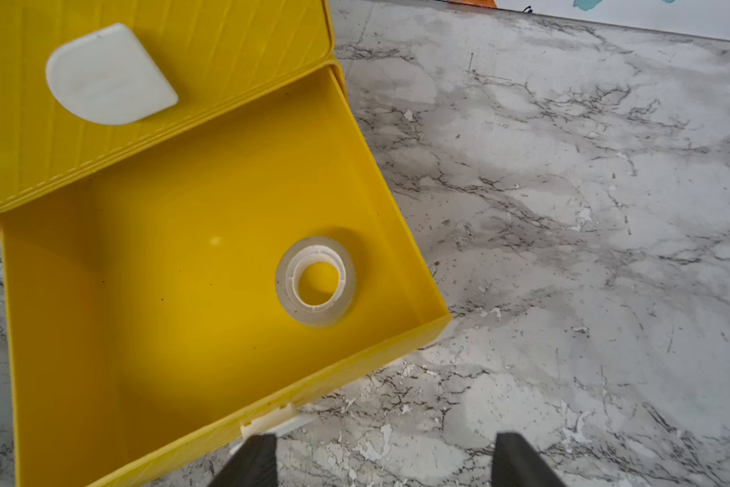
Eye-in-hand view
Measured sideways from the fingers, the position of the yellow drawer @ (185,275) is 11.8 cm to the left.
